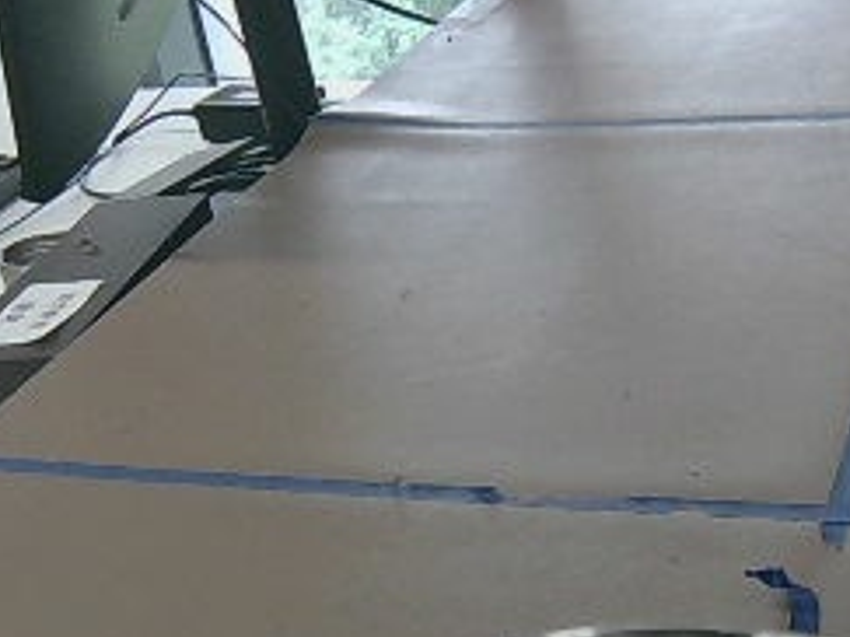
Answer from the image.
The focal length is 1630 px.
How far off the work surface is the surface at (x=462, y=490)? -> 0.0 cm
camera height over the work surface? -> 32.9 cm
